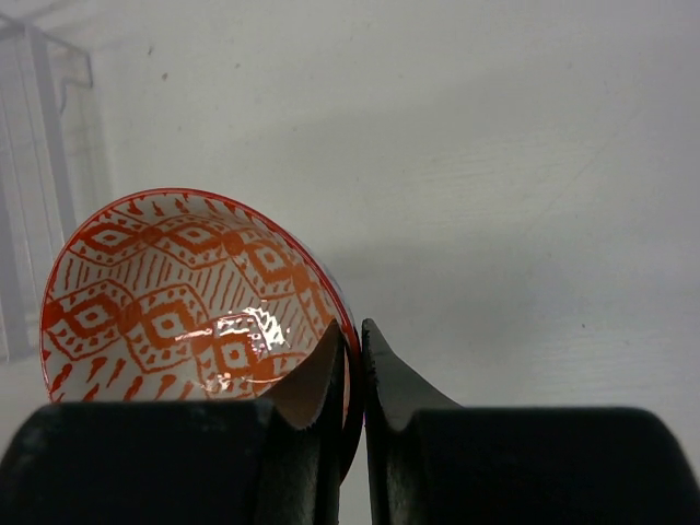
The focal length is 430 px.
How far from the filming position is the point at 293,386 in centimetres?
8.8

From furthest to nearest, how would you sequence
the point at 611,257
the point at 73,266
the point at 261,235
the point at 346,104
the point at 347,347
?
the point at 346,104, the point at 611,257, the point at 261,235, the point at 73,266, the point at 347,347

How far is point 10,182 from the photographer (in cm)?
42.1

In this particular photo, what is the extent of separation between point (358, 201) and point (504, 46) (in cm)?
14.6

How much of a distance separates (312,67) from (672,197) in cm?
26.6

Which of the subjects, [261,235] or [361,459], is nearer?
[261,235]

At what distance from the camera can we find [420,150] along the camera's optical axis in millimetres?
311

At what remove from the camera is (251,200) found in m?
0.351

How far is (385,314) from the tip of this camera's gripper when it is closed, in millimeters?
180

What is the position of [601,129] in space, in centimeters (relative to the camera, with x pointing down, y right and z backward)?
(-9.1, 15.8, -27.8)

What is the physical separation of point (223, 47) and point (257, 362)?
0.932 ft

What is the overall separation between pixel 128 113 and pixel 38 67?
0.068 metres

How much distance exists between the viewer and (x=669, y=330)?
276 millimetres

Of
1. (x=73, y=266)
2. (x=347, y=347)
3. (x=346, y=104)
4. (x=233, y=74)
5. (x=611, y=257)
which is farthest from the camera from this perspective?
(x=233, y=74)

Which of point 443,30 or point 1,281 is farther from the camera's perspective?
point 1,281

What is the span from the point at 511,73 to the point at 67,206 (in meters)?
0.403

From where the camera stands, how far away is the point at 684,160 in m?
0.267

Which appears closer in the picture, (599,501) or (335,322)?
(599,501)

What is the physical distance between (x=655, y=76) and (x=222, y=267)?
28.6cm

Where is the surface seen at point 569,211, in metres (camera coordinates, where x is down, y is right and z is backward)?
(-0.039, 0.141, -0.287)

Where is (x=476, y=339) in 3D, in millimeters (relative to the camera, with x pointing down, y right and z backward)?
(51, 85, -310)

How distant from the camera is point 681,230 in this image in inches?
10.63

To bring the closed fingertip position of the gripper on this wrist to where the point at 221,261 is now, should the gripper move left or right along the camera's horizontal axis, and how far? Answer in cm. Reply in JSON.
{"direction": "left", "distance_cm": 5.6}

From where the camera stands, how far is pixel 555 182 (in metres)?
0.288

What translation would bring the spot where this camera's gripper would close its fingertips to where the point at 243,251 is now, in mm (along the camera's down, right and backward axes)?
(-26, -46, -29)

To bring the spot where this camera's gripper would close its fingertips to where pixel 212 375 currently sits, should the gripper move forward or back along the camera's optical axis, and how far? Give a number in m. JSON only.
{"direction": "forward", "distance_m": 0.031}

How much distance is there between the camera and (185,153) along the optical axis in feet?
1.197
